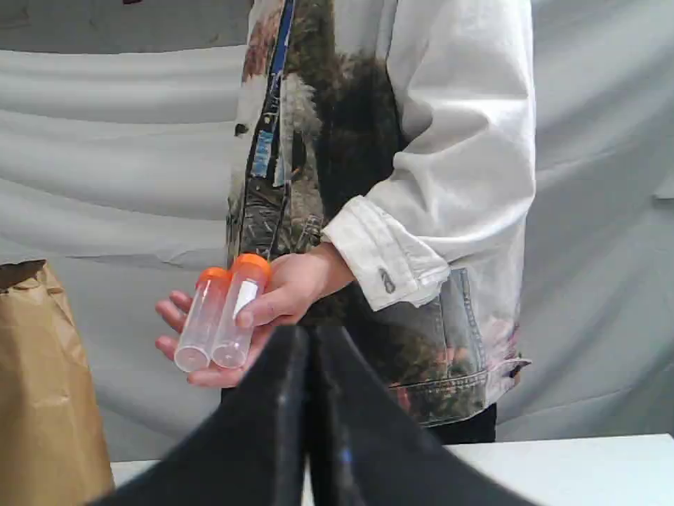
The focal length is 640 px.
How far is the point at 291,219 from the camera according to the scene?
635mm

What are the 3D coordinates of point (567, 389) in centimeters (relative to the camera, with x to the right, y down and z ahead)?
(39.2, 23.1, 113.1)

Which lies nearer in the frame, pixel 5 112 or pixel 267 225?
pixel 267 225

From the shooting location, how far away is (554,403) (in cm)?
113.3

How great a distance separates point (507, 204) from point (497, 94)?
0.296 feet

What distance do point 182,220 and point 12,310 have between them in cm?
71.2

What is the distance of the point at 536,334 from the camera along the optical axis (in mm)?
1119

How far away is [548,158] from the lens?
3.310ft

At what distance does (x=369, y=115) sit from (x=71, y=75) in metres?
0.606

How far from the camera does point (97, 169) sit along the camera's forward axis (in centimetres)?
100.4

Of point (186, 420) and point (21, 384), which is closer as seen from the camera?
point (21, 384)

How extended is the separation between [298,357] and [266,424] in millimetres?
22

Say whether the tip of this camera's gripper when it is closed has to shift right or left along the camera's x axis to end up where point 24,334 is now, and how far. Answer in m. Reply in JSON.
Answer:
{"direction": "left", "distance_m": 0.156}

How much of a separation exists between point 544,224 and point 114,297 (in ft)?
2.335

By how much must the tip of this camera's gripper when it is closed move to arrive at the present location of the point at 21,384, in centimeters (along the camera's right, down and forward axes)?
(-15.1, 4.3, 19.3)

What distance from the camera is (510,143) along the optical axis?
51.2cm

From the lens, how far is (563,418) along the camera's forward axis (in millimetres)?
1156

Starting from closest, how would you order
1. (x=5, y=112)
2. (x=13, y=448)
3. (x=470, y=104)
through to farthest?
(x=13, y=448) < (x=470, y=104) < (x=5, y=112)

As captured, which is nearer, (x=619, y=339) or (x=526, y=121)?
(x=526, y=121)

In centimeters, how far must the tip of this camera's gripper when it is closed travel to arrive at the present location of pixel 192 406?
102.4

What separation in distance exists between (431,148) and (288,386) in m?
0.458

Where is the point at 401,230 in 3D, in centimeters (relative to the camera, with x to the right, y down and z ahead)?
(5.0, -1.7, 49.5)

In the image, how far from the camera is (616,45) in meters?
0.955

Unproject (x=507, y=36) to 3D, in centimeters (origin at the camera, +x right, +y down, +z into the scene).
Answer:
(13.6, -17.2, 50.6)

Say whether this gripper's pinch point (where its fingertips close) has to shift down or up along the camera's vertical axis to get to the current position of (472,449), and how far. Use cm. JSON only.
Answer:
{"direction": "down", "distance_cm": 16.7}

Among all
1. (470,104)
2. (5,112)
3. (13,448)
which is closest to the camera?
(13,448)

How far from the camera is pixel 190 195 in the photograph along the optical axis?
1.024 meters
